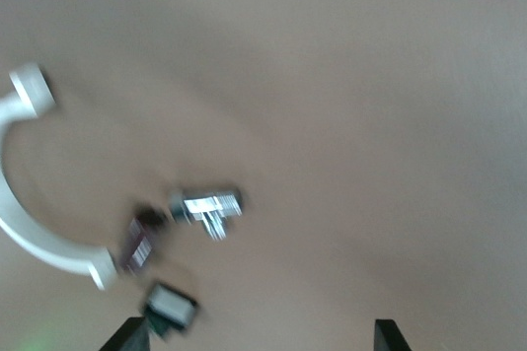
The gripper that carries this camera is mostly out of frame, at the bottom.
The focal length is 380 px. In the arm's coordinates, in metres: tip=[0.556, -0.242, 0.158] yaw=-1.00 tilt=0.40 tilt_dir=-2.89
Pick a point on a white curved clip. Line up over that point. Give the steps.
White curved clip: pixel (6, 192)
Where the gripper would land: (298, 181)
Error right in the picture ≈ -0.273 m
Error up in the picture ≈ -0.023 m
Picture right, in the arm's axes = (cos(yaw), sin(yaw)) = (cos(-1.00), sin(-1.00)) = (0.540, -0.841)
Picture up, in the arm's axes = (-sin(yaw), cos(yaw)) = (0.841, 0.540)
Move = error right × picture right + error up × picture up = -0.273 × (0.540, -0.841) + (-0.023) × (0.841, 0.540) = (-0.167, 0.217) m
Target = tip + move = (0.556, -0.242) + (-0.167, 0.217) = (0.389, -0.025) m
Distance to move = √((-0.167)² + 0.217²) = 0.274 m
Lined up before moving (within 0.02 m)? 0.274 ≥ 0.02, so no
